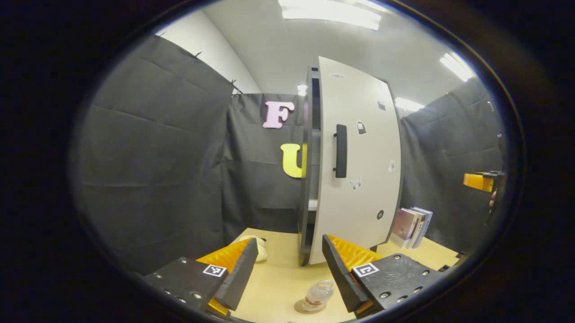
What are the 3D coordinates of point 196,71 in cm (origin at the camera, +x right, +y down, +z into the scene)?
(-17.4, -20.3, 17.7)

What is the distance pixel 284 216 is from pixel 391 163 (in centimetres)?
21.1

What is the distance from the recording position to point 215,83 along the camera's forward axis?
23.9cm

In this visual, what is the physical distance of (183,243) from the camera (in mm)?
158

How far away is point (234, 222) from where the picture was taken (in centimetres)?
25.2

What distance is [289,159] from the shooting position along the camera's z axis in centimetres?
28.2

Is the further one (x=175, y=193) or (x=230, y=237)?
(x=230, y=237)

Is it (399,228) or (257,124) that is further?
(257,124)

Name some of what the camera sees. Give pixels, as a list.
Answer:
- bottle (318, 295)
- nearly shut cabinet door (355, 166)

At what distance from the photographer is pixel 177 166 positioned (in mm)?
174

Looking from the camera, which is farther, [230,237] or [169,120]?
[230,237]

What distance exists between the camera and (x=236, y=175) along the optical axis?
0.261 m

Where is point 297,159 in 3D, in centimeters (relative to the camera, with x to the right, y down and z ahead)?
(2.0, -0.9, 28.5)

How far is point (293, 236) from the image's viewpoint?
0.192 meters

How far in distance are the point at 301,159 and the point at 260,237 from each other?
0.599 ft

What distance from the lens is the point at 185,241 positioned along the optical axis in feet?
0.531

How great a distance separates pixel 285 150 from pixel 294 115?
0.338ft

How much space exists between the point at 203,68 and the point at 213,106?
0.103m
